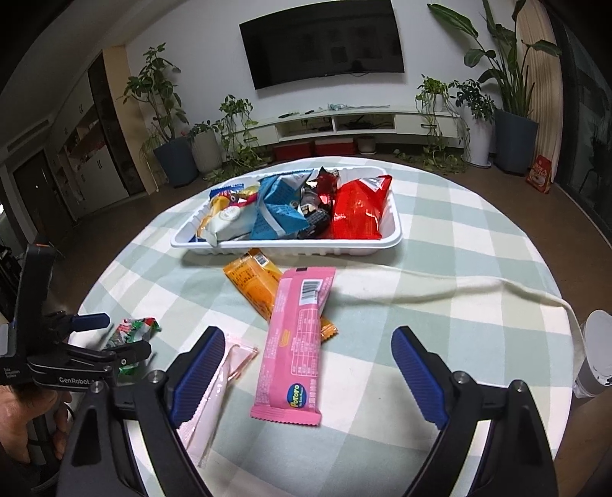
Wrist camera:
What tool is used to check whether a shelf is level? A spirit level
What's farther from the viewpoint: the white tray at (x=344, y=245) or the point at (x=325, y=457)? the white tray at (x=344, y=245)
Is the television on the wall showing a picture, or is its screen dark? The television's screen is dark.
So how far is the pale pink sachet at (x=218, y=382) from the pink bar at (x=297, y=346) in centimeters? 7.1 centimeters
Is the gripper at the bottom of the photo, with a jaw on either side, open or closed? It is open, with its two blue-padded jaws apart.
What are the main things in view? There is a table with a checked cloth, a white tray of packets, some loose packets, two grippers, potted plants and a wall-mounted TV.
